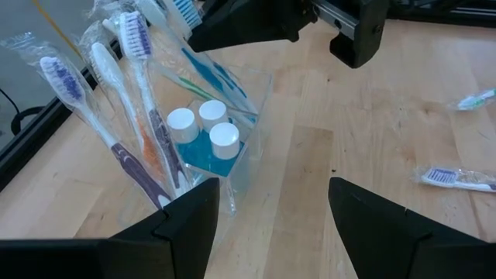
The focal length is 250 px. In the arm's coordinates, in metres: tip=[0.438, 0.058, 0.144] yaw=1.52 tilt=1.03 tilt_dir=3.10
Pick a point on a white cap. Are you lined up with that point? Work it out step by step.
White cap: pixel (225, 132)
Spot straight below the gripper: (266, 266)
Error right in the image ≈ -0.030 m
Error up in the image ≈ 0.072 m
Image right, in the arm's axes = (cos(yaw), sin(yaw)) = (cos(1.52), sin(1.52)) = (0.051, 0.999)
Image up, in the arm's axes = (-sin(yaw), cos(yaw)) = (-0.999, 0.051)
Move = error right × image right + error up × image up = -0.030 × (0.051, 0.999) + 0.072 × (-0.999, 0.051) = (-0.073, -0.026) m
Target = tip + move = (0.438, 0.058) + (-0.073, -0.026) = (0.365, 0.032) m
Distance to move = √((-0.073)² + (-0.026)²) = 0.077 m
Lined up (within 0.02 m)? 0.077 ≥ 0.02, so no
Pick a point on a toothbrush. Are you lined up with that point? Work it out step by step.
Toothbrush: pixel (64, 81)
Spot straight below the gripper: (266, 266)
Error right in the image ≈ -0.118 m
Error up in the image ≈ 0.065 m
Image right, in the arm's axes = (cos(yaw), sin(yaw)) = (cos(1.52), sin(1.52)) = (0.051, 0.999)
Image up, in the arm's axes = (-sin(yaw), cos(yaw)) = (-0.999, 0.051)
Move = error right × image right + error up × image up = -0.118 × (0.051, 0.999) + 0.065 × (-0.999, 0.051) = (-0.071, -0.115) m
Target = tip + move = (0.438, 0.058) + (-0.071, -0.115) = (0.367, -0.057) m
Distance to move = √((-0.071)² + (-0.115)²) = 0.135 m
Lined up (within 0.02 m)? 0.135 ≥ 0.02, so no
